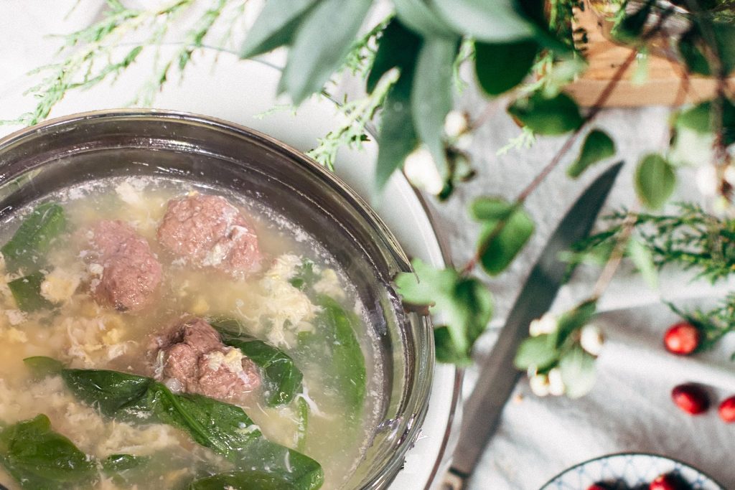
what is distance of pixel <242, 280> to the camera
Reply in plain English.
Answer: The image puts pixel <242, 280> at a depth of 40.4 centimeters.
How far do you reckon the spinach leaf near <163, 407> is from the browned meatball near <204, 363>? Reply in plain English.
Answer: The real-world distance between the spinach leaf near <163, 407> and the browned meatball near <204, 363> is approximately 2.2 centimeters.
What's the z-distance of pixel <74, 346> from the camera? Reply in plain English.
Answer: In camera coordinates, pixel <74, 346> has a depth of 38.2 centimeters.
